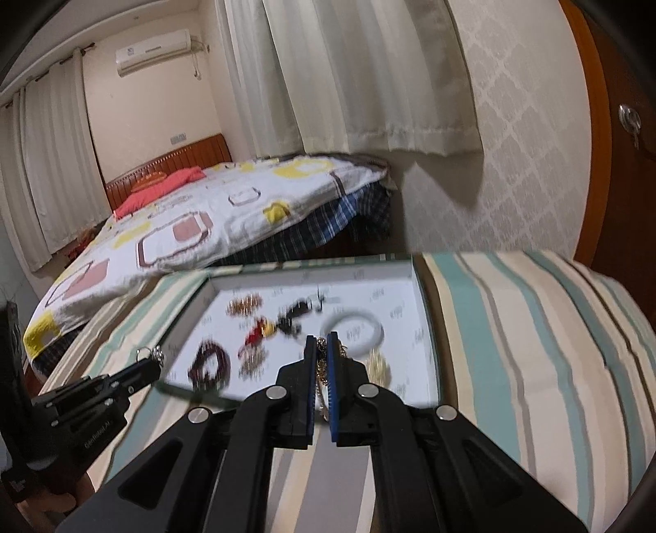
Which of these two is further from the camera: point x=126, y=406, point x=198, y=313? point x=198, y=313
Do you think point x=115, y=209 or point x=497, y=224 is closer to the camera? point x=497, y=224
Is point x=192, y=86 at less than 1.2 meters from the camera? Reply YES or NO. NO
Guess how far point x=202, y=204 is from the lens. about 0.815 meters
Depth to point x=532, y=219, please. about 0.493 meters
